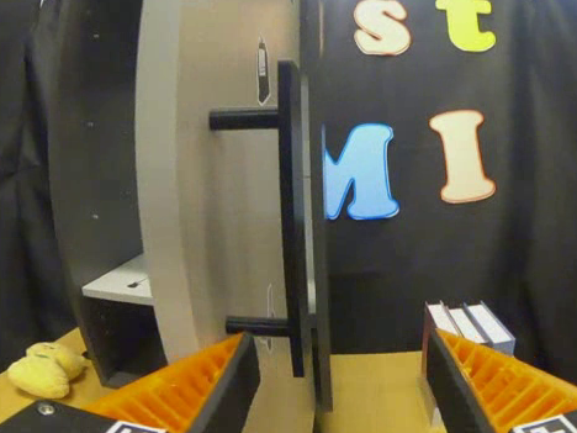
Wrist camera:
The range from the camera to the small yellow soft toy at column 46, row 370 is 650 millimeters.
Relative to the camera, the white shelf board at column 125, row 281 sits at a depth of 593 millimeters.
Of the spot at pixel column 482, row 210 and the dark grey open cabinet at column 102, row 138, the camera is closer to the dark grey open cabinet at column 102, row 138.
From the look of it, the spot at pixel column 35, row 244 is 1054 millimeters from the camera.
Between the spot at pixel column 101, row 307 and the spot at pixel column 392, row 94, the one that lies farther from the camera is the spot at pixel column 392, row 94.
The range from the camera to the spot at pixel column 41, row 280 is 1063 millimeters.
Measured from the camera, the spot at pixel column 3, row 125 is 1010 millimeters away.
